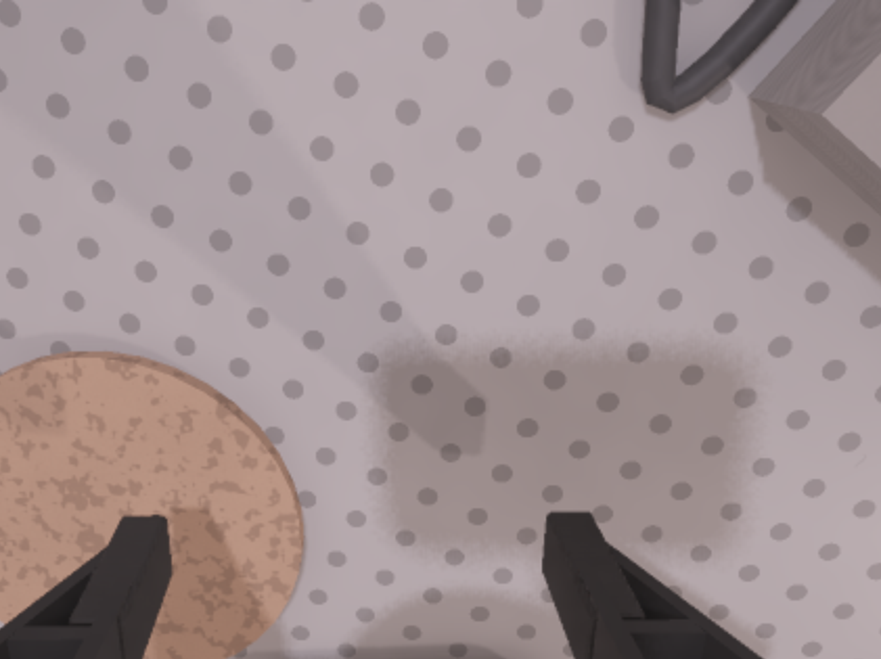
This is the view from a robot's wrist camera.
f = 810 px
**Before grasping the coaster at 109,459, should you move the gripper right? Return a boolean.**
False

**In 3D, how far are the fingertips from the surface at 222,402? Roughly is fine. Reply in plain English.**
The gap from the gripper tips to the surface at 222,402 is around 4 cm.

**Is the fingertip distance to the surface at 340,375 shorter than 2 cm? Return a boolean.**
False

